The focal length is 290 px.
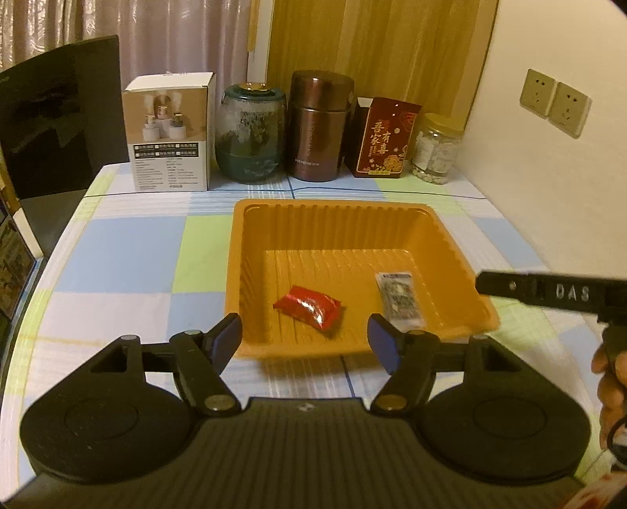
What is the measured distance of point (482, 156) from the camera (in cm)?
59.9

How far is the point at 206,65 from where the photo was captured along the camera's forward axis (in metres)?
1.043

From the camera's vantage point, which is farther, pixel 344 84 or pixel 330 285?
pixel 344 84

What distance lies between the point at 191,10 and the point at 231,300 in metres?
1.296

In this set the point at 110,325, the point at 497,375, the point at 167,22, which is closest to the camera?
the point at 497,375

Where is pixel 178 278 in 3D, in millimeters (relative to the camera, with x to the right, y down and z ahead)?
(-153, 36, 328)

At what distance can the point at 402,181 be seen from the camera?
581mm

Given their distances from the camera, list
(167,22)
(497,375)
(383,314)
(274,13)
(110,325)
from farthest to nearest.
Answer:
1. (167,22)
2. (274,13)
3. (383,314)
4. (110,325)
5. (497,375)

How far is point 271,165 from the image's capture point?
0.490 metres

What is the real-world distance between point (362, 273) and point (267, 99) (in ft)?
0.980

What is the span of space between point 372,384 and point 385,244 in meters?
0.208

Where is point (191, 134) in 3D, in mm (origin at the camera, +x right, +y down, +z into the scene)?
(-173, -171, 394)

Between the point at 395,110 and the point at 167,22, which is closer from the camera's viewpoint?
the point at 395,110

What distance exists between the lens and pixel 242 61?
42.14 inches

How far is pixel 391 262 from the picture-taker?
1.297 feet

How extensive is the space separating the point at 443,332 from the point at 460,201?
41.7 cm

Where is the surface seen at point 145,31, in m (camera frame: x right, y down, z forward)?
(-0.704, -0.956, 0.873)

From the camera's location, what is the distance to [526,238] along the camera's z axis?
19.47 inches

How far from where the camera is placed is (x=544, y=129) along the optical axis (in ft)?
1.328

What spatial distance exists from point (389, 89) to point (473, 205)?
1.007 feet

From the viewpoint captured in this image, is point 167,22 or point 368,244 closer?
point 368,244

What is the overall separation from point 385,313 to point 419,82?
0.512 m

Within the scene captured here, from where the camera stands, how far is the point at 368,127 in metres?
0.489
